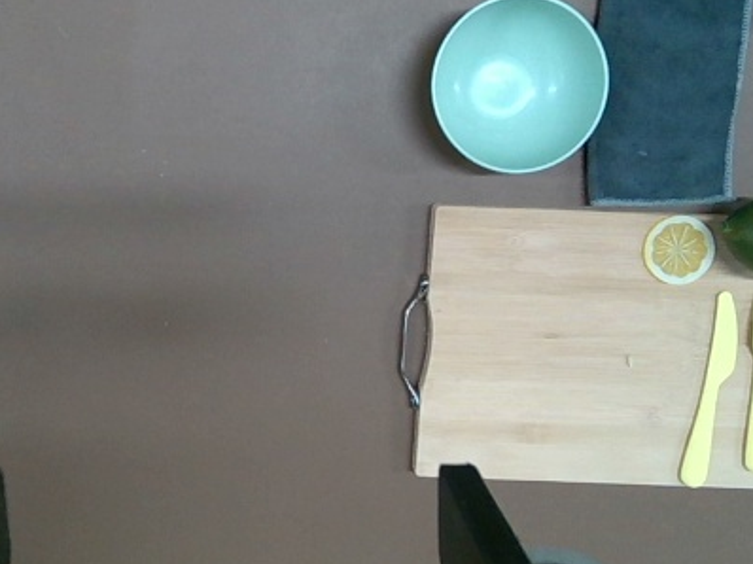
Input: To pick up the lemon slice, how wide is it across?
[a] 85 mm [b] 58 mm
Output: [b] 58 mm
